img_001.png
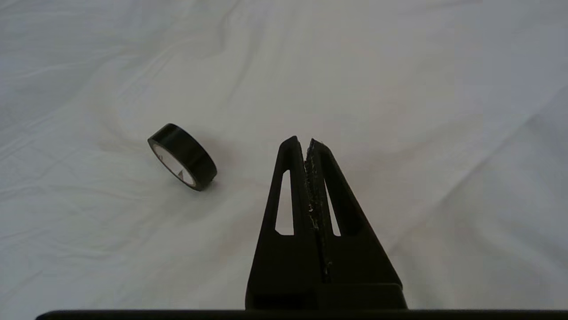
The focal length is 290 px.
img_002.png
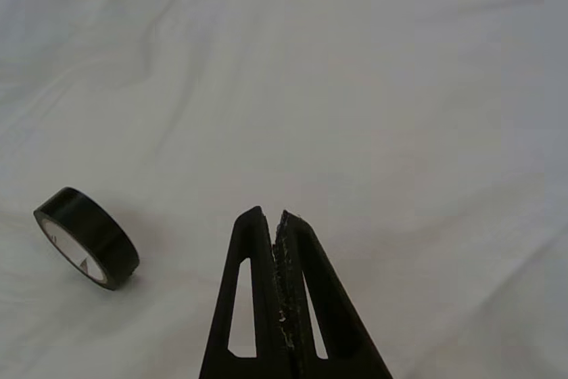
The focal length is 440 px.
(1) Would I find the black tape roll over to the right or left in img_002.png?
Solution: left
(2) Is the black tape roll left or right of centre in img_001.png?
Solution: left
